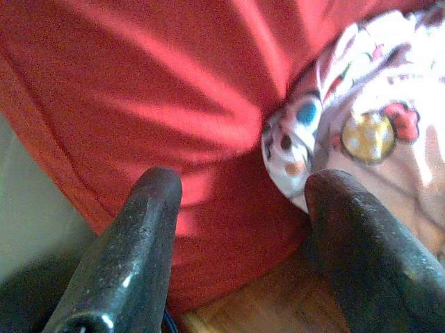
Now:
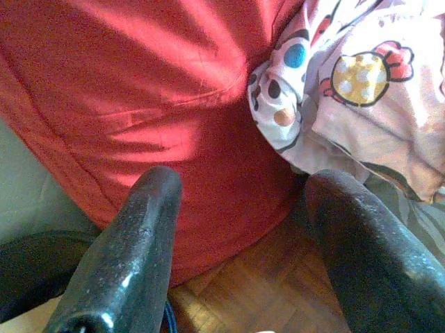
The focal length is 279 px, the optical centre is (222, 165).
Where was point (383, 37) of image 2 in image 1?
[392, 95]
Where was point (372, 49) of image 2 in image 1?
[380, 109]
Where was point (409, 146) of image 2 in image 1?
[415, 203]
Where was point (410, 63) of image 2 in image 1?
[416, 125]
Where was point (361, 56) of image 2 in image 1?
[370, 116]
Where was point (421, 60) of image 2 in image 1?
[427, 121]
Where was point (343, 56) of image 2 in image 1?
[353, 113]
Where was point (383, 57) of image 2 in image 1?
[391, 118]
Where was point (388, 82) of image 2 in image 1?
[395, 142]
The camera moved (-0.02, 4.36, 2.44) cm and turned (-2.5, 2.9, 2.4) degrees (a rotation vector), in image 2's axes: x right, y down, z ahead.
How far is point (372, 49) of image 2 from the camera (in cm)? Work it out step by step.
In image 1: (380, 109)
Lens distortion: small
Without the rotation = (380, 109) rotated by (2.5, -2.9, -2.4) degrees = (361, 92)
Disparity in y = 92 - 49 = 43 px
Pixels from centre = 92 - 165 = -73 px
Depth = (focal length * move down - pixels from centre * move ahead) / disparity = (279 * 4.36 - (-73) * 2.44) / 43 = (1216.44 - (-178.12)) / 43 = 1394.56 / 43 = 32.4 cm
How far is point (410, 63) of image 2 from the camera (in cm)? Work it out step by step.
In image 1: (416, 125)
Lens distortion: small
Without the rotation = (416, 125) rotated by (2.5, -2.9, -2.4) degrees = (395, 106)
Disparity in y = 106 - 63 = 43 px
Pixels from centre = 106 - 165 = -59 px
Depth = (focal length * move down - pixels from centre * move ahead) / disparity = (279 * 4.36 - (-59) * 2.44) / 43 = (1216.44 - (-143.96)) / 43 = 1360.4 / 43 = 31.6 cm
